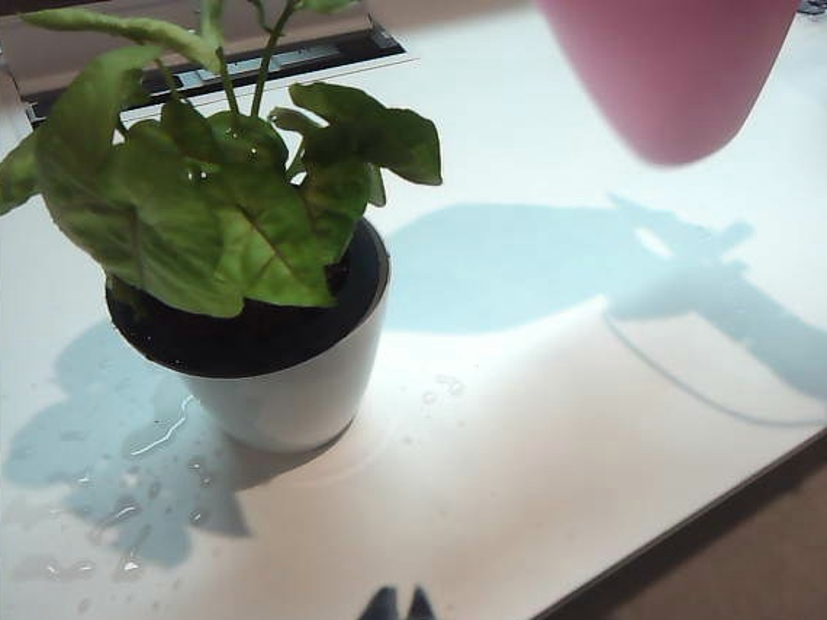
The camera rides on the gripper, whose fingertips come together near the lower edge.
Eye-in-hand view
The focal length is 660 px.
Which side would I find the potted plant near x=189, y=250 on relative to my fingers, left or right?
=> Left, no doubt.
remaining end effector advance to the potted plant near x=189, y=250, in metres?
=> About 0.125m.
